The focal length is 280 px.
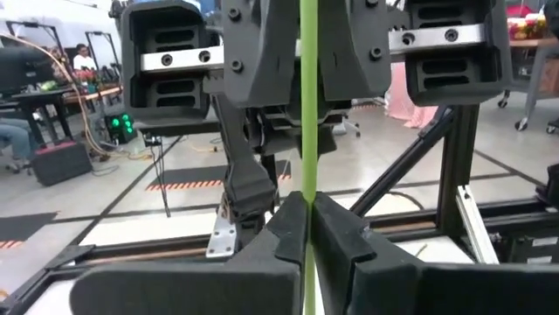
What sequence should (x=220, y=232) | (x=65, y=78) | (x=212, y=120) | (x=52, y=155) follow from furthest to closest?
(x=65, y=78) > (x=52, y=155) > (x=220, y=232) > (x=212, y=120)

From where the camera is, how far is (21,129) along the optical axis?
331.8 centimetres

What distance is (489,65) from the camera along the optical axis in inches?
5.39

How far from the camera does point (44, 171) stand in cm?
318.3

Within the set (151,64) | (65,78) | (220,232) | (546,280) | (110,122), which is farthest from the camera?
(110,122)

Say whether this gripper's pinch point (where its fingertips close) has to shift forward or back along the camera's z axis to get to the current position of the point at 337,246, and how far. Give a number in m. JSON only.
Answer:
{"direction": "back", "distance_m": 0.040}

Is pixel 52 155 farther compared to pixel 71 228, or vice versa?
pixel 52 155

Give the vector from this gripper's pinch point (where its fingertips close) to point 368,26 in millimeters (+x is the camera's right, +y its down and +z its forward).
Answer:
(28, -78, 14)

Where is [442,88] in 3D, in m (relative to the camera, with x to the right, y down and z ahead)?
(0.078, -0.035, 0.137)

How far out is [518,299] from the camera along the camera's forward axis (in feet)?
0.12

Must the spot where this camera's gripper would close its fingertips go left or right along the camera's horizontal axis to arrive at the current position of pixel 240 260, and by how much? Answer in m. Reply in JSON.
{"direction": "left", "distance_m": 0.019}

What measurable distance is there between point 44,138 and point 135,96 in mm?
4658

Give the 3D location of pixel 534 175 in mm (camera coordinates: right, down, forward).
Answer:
(2179, 130, 2417)

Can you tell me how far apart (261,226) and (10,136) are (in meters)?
4.21

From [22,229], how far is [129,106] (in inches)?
126.15

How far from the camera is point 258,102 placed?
125 mm

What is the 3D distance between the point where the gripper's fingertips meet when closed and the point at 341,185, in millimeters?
2584

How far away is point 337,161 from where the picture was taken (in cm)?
315.8

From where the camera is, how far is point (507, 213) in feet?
1.80

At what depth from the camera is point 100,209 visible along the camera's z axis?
8.568ft

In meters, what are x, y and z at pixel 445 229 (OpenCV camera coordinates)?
(0.299, 0.126, 0.512)

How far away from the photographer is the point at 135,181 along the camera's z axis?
3149 millimetres

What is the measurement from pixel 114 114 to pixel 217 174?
8.086 ft

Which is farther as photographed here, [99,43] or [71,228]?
[99,43]

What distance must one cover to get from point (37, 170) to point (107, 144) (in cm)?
113.3

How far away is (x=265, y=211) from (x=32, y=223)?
3.01 m

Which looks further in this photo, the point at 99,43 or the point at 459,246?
the point at 99,43
